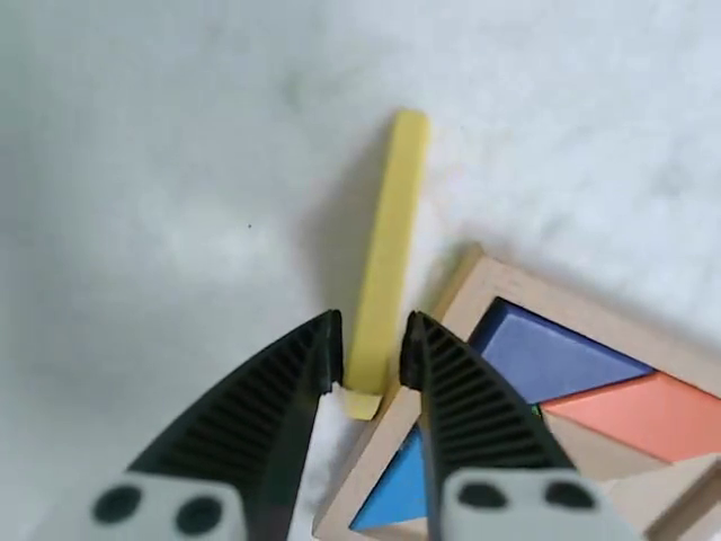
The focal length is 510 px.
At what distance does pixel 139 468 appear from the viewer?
81 mm

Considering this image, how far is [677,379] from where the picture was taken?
14.6 cm

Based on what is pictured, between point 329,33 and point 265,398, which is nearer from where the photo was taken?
point 265,398

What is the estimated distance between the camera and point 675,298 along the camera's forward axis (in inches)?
5.70

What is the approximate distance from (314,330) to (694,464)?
13.5 centimetres

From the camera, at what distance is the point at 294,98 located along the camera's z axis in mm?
125

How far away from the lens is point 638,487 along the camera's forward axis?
0.557ft

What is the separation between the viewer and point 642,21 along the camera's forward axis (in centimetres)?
11.7

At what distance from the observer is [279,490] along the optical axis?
0.09 m

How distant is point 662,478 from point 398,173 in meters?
0.14

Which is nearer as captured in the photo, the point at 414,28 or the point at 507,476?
the point at 507,476

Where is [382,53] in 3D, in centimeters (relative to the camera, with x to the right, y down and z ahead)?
(0.3, -5.1, 12.1)

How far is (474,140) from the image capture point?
12.8 cm

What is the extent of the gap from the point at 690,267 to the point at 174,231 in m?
0.14

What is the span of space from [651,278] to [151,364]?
0.15m

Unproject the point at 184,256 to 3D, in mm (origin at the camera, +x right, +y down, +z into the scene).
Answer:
(-52, -4, 143)

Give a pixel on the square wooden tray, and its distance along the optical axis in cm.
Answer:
(563, 295), 14.0 cm
